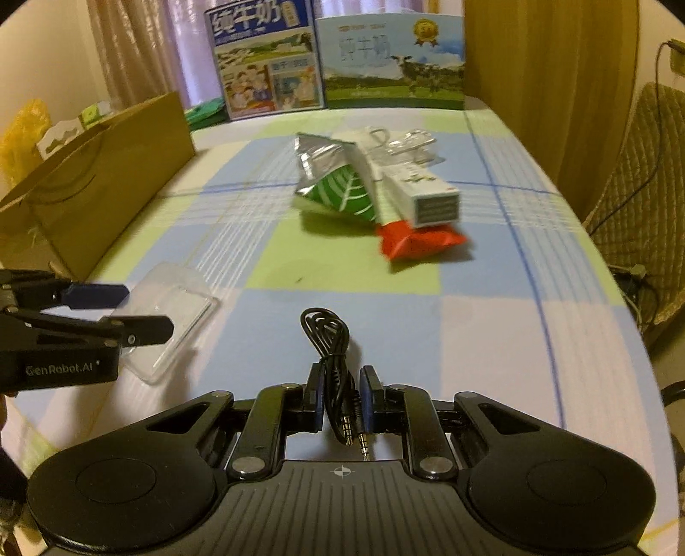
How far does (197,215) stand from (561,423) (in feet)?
1.27

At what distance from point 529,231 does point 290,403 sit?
0.871 ft

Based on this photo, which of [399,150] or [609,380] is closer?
[609,380]

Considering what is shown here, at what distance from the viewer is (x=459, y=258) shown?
0.24 m

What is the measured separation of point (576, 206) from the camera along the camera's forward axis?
73.9cm

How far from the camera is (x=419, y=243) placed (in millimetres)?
229

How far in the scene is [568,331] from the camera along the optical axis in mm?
179

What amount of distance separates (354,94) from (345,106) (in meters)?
0.03

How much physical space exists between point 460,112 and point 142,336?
0.60 meters

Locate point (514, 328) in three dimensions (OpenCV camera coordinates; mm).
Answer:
(113, 22, 188)

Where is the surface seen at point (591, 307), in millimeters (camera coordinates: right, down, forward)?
(189, 9, 189)

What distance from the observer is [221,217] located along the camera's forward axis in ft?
1.06

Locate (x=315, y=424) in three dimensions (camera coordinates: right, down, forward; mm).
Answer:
(-8, 39, 91)

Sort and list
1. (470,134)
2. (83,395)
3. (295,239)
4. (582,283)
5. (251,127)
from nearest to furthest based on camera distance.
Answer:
(83,395) < (582,283) < (295,239) < (470,134) < (251,127)

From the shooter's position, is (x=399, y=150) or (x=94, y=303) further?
(x=399, y=150)

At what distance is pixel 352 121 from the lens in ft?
1.62

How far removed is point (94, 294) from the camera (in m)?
0.18

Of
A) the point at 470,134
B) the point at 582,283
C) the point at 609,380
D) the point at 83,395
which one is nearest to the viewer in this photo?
the point at 609,380

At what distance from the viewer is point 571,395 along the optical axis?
5.81 inches

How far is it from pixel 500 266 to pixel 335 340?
15.4cm

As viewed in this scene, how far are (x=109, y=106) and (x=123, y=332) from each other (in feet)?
5.24

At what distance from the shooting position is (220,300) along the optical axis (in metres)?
0.23

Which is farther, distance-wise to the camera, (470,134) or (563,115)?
(563,115)
